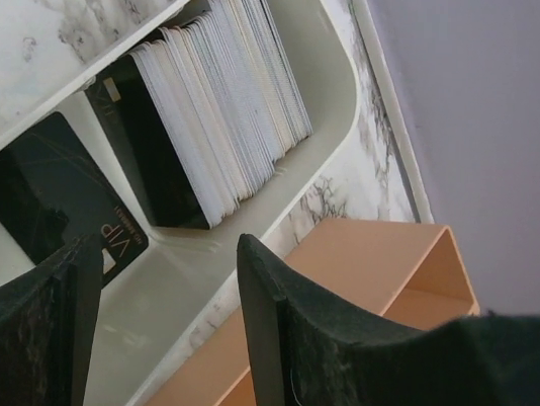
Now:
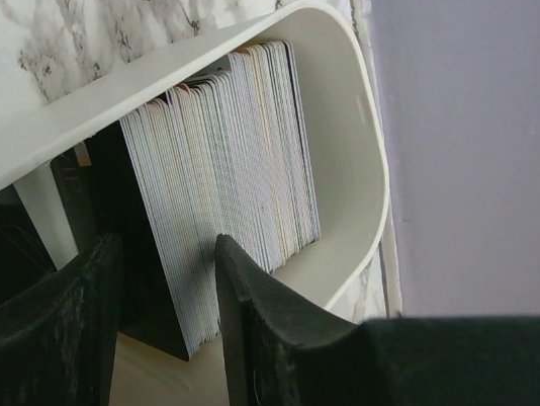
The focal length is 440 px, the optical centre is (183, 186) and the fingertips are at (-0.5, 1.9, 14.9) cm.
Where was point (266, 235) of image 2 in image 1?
[264, 133]
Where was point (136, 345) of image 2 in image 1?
[167, 231]
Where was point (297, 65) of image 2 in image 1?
out of view
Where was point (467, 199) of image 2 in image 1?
[467, 94]
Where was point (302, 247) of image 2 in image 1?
[298, 142]
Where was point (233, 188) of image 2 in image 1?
[229, 98]
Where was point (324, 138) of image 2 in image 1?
[299, 50]
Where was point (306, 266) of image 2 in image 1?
[302, 156]
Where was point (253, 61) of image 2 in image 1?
[229, 0]
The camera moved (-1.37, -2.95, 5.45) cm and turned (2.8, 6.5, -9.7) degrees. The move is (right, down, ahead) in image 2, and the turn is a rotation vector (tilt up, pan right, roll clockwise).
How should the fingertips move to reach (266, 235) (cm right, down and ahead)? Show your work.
Match in image 1: (264, 133)
Lens distortion: small
Corrected for the turn = (264, 133) rotated by (-2.8, -6.5, 9.7) degrees = (219, 165)
Disparity in y = 165 - 235 = -70 px
Pixels from centre = 165 - 186 = -21 px
Depth = (focal length * move down - pixels from centre * move ahead) / disparity = (440 * (-2.95) - (-21) * 5.45) / (-70) = (-1298 - (-114.45)) / (-70) = -1183.55 / (-70) = 16.9 cm
Right of the camera = (x - centre x) * depth / focal length = (266 - 183) * 16.9 / 440 = 3.2 cm
Down from the camera = (y - centre y) * depth / focal length = (235 - 186) * 16.9 / 440 = 1.9 cm
From the fingertips = (right, down, depth) - fingertips = (3.2, 1.9, 16.9) - (-0.5, 1.9, 14.9) = (3.7, 0.0, 2.0) cm
Between the fingers? maybe
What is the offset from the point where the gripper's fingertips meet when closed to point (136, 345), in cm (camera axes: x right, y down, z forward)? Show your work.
Match in image 1: (167, 231)
Lens distortion: small
Corrected for the turn = (167, 231) rotated by (-2.8, -6.5, 9.7) degrees = (107, 246)
Disparity in y = 246 - 345 = -99 px
Pixels from centre = 246 - 186 = 60 px
Depth = (focal length * move down - pixels from centre * move ahead) / disparity = (440 * (-2.95) - 60 * 5.45) / (-99) = (-1298 - 327) / (-99) = -1625 / (-99) = 16.4 cm
Right of the camera = (x - centre x) * depth / focal length = (136 - 183) * 16.4 / 440 = -1.8 cm
Down from the camera = (y - centre y) * depth / focal length = (345 - 186) * 16.4 / 440 = 5.9 cm
From the fingertips = (right, down, depth) - fingertips = (-1.8, 5.9, 16.4) - (-0.5, 1.9, 14.9) = (-1.3, 4.0, 1.5) cm
Between the fingers? no
